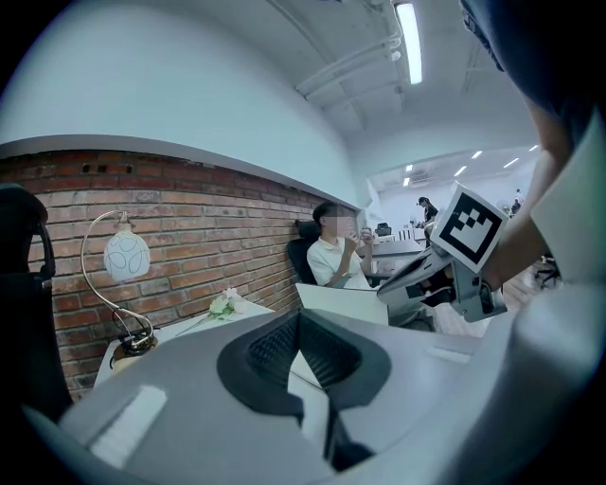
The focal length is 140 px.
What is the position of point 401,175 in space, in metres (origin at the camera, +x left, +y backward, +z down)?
(-3.703, -4.272, -2.309)

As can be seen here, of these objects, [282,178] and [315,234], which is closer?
[282,178]

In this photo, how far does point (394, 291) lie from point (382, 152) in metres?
3.310

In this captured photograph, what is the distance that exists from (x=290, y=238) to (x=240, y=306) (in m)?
0.638

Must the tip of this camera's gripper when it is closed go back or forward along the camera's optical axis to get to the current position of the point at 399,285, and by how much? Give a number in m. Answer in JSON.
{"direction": "forward", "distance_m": 0.055}

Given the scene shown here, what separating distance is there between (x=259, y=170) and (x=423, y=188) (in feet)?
19.537

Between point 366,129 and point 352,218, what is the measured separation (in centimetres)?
207.4

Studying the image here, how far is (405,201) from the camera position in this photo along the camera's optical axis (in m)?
4.515

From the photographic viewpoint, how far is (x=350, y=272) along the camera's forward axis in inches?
34.76

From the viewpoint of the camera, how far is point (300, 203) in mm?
1228

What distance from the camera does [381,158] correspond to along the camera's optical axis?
8.033ft

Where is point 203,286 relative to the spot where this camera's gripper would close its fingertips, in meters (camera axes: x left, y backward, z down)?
(0.431, -0.430, 0.154)

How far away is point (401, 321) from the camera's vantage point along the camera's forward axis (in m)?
0.549

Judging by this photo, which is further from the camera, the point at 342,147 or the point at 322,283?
the point at 342,147

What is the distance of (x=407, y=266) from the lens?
19.8cm

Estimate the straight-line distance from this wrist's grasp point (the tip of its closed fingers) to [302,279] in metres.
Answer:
0.861

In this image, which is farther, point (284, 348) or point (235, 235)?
point (235, 235)

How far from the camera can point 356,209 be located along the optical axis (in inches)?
103.45

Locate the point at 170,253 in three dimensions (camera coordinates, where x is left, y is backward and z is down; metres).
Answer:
(0.512, -0.454, 0.056)

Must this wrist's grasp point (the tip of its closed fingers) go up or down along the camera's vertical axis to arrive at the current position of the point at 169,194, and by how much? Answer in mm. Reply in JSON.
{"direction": "up", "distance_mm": 242}

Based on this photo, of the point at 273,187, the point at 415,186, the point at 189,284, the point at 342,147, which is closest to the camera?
the point at 189,284

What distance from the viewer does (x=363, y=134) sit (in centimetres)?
256.9

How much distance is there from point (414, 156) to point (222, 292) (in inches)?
137.71

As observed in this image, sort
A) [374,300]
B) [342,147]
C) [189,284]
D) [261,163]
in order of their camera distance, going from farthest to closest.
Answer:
[342,147], [261,163], [189,284], [374,300]

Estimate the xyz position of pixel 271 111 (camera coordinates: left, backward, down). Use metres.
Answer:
(0.214, -0.856, -0.972)

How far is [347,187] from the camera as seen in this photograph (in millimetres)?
2091

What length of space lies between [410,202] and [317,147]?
193.60 inches
